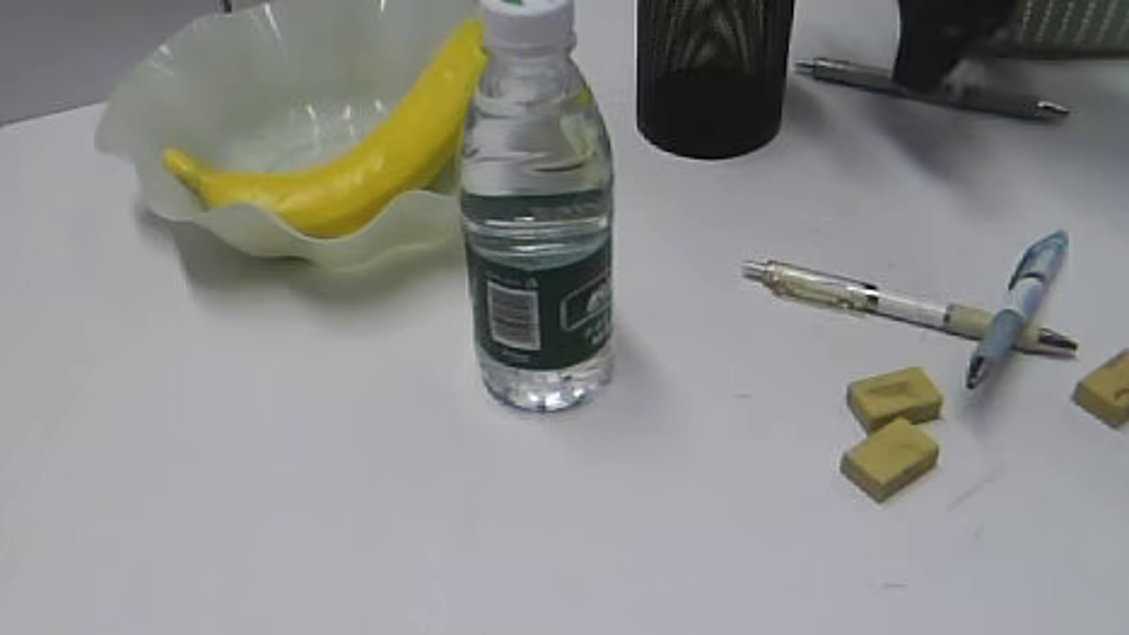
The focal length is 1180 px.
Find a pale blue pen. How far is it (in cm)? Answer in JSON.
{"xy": [1038, 266], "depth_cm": 52.0}
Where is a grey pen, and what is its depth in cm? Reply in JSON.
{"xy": [975, 97], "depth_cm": 63.5}
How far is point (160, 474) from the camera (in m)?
0.475
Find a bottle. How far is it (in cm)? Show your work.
Pixel: (536, 179)
Edges: (461, 189), (611, 189)
Size in the image = 611 - 461 = 150 px
Actual size: about 5.4 cm
Distance = focal length * actual size / size in the image = 1180 * 5.4 / 150 = 42.5 cm
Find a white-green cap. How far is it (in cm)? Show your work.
Pixel: (524, 1)
Edges: (481, 9), (572, 9)
Size in the image = 572 - 481 = 91 px
Actual size: about 2.9 cm
Distance = focal length * actual size / size in the image = 1180 * 2.9 / 91 = 37.6 cm
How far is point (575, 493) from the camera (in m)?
0.461
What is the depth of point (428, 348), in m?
0.521
